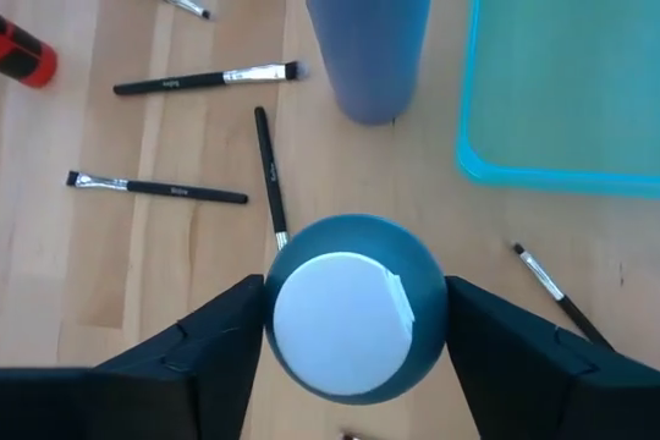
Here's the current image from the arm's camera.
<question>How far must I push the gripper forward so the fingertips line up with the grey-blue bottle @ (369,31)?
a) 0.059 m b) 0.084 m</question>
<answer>a</answer>
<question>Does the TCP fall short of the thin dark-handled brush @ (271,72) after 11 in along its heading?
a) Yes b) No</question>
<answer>b</answer>
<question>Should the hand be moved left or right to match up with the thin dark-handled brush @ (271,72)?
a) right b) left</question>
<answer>b</answer>
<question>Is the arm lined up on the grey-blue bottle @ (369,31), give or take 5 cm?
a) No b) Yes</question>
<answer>a</answer>
